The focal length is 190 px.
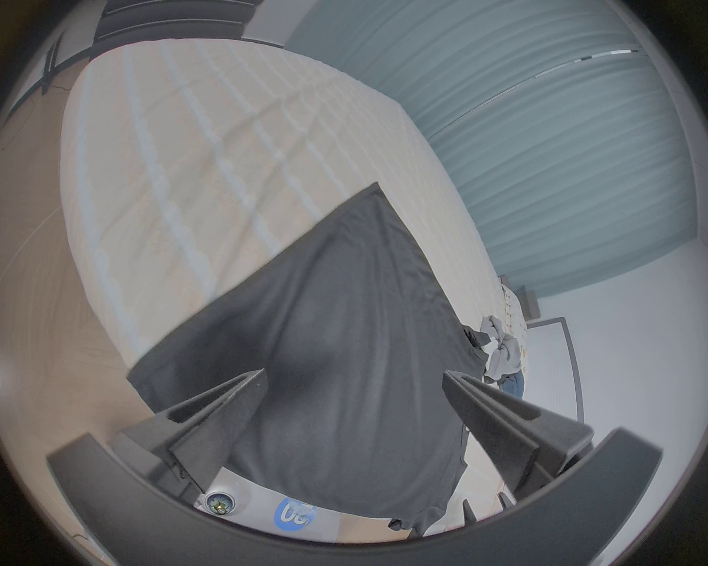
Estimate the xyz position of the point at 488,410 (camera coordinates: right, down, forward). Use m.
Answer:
(0.051, 0.047, 0.053)

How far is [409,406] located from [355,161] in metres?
0.433

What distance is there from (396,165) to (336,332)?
0.476m

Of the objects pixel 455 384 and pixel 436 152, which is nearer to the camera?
pixel 455 384

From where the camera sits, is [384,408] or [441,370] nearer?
[384,408]

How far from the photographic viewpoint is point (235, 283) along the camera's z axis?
6.00 inches

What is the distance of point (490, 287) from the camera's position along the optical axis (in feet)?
2.873

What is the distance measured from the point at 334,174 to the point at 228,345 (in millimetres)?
275

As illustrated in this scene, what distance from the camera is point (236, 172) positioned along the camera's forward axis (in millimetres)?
173

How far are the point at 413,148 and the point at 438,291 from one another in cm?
62.3

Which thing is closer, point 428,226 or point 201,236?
point 201,236

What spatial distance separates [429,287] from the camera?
36.2 centimetres

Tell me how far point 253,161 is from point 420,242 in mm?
353

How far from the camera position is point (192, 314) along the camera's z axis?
124mm

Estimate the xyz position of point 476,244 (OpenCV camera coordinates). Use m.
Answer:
(0.677, -0.212, 0.918)

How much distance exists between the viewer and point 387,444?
20.3cm

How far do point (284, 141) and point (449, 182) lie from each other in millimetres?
1033

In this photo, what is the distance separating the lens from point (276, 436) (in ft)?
0.433

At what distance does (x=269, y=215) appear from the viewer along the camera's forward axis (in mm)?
190

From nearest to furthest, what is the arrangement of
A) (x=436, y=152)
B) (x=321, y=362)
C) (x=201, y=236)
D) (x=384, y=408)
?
(x=201, y=236) < (x=321, y=362) < (x=384, y=408) < (x=436, y=152)

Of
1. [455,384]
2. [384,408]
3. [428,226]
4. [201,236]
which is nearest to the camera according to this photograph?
[455,384]

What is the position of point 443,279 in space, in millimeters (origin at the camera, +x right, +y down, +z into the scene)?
(224, -11, 441)

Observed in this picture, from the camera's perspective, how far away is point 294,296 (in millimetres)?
181
